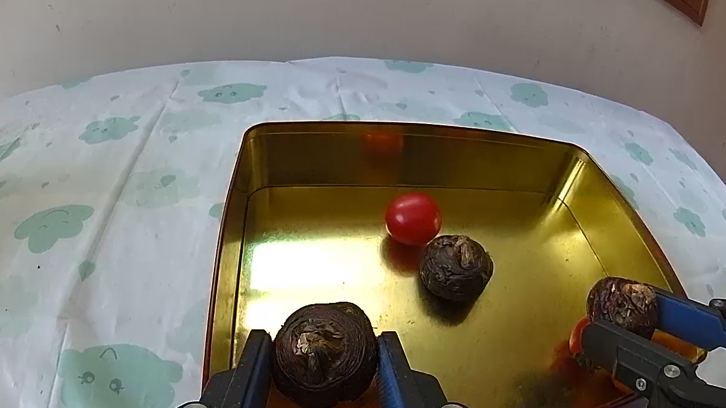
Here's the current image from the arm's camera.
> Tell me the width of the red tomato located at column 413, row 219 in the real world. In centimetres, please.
3.1
